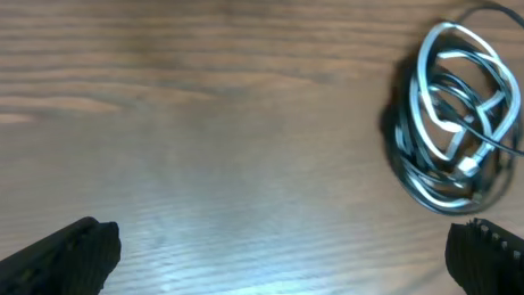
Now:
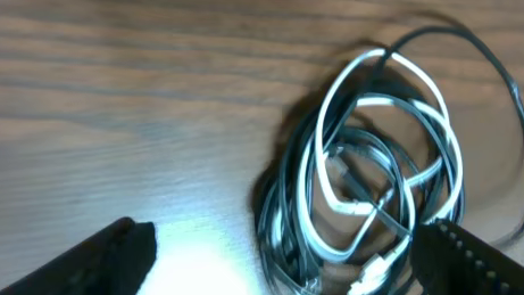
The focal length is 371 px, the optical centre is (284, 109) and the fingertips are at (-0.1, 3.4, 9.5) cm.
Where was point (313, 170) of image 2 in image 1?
[421, 100]
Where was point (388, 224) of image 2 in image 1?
[473, 137]
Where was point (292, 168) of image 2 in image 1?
[407, 100]
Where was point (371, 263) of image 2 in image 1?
[463, 161]
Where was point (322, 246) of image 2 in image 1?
[434, 148]
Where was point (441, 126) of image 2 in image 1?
[497, 68]
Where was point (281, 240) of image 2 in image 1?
[407, 145]
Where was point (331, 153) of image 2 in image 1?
[428, 91]
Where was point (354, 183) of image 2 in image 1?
[446, 110]
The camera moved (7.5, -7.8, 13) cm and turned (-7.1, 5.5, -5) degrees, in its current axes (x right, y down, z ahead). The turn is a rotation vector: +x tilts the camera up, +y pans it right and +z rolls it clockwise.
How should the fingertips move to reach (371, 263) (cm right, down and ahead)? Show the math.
Same point in image 1: (463, 161)
Lens distortion: small
With the camera's turn undone = (463, 161) rotated by (7.1, -5.5, 5) degrees = (416, 127)
Parallax in y = 127 - 263 = -136 px
Pixels from centre = 127 - 109 = 18 px
Depth = (focal length * move down - pixels from centre * move ahead) / parallax = (371 * (-7.8) - 18 * 13) / (-136) = (-2893.8 - 234) / (-136) = -3127.8 / (-136) = 23.0 cm
Right of the camera = (x - centre x) * depth / focal length = (371 - 284) * 23.0 / 371 = 5.4 cm
Down from the camera = (y - centre y) * depth / focal length = (263 - 109) * 23.0 / 371 = 9.5 cm
From the fingertips = (right, down, depth) - fingertips = (5.4, 9.5, 23.0) - (-0.1, 3.4, 9.5) = (5.5, 6.1, 13.5) cm
Between the fingers? no
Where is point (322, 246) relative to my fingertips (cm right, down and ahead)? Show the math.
Same point in image 1: (434, 148)
Lens distortion: small
With the camera's turn undone = (434, 148) rotated by (7.1, -5.5, 5) degrees = (391, 112)
Parallax in y = 112 - 246 = -134 px
Pixels from centre = 112 - 109 = 3 px
Depth = (focal length * move down - pixels from centre * move ahead) / parallax = (371 * (-7.8) - 3 * 13) / (-134) = (-2893.8 - 39) / (-134) = -2932.8 / (-134) = 21.9 cm
Right of the camera = (x - centre x) * depth / focal length = (322 - 284) * 21.9 / 371 = 2.2 cm
Down from the camera = (y - centre y) * depth / focal length = (246 - 109) * 21.9 / 371 = 8.1 cm
From the fingertips = (right, down, depth) - fingertips = (2.2, 8.1, 21.9) - (-0.1, 3.4, 9.5) = (2.3, 4.7, 12.4) cm
Between the fingers? no
